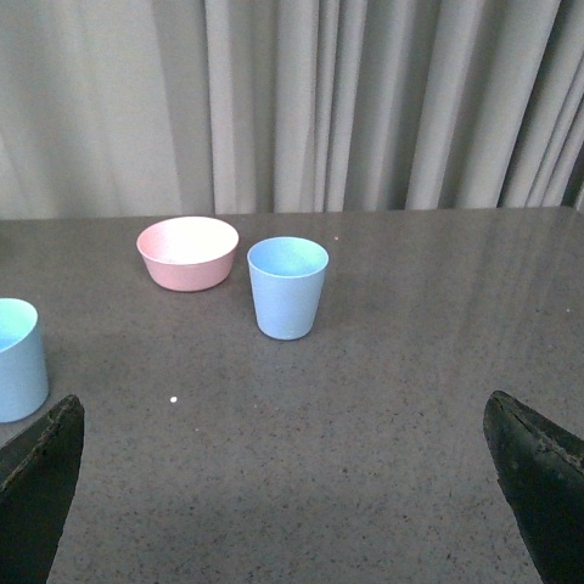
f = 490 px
The gap from the gripper tips to the blue cup @ x=286, y=264 is around 16.2 in.
